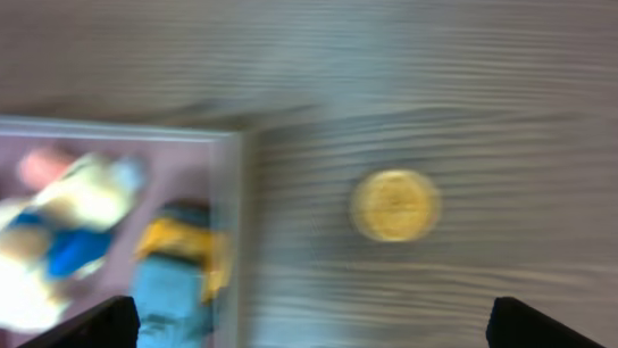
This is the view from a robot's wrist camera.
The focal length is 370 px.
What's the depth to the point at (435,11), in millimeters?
260

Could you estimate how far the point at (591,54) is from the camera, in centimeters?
26.8

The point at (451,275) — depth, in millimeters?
289

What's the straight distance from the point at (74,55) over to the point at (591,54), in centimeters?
36.9

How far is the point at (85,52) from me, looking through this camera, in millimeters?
257

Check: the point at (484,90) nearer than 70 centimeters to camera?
yes

